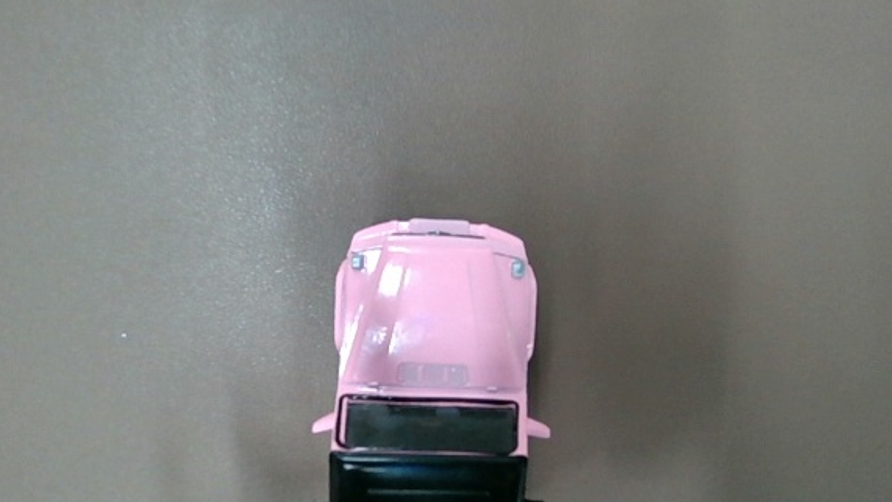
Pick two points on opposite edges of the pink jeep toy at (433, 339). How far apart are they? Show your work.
Actual size ~ 5.2 cm
Endpoints: (430, 450), (437, 219)
Size in pixels = sqrt((437 - 430)**2 + (450 - 219)**2) = 231 px
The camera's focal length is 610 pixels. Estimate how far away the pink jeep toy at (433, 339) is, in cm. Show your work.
Distance = focal length * actual size / size in pixels = 610 * 5.2 / 231 = 13.7 cm
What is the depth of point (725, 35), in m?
0.173
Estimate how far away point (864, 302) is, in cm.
18.5
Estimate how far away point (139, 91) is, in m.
0.160
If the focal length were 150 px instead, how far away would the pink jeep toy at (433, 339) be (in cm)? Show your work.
Distance = focal length * actual size / size in pixels = 150 * 5.2 / 231 = 3.4 cm
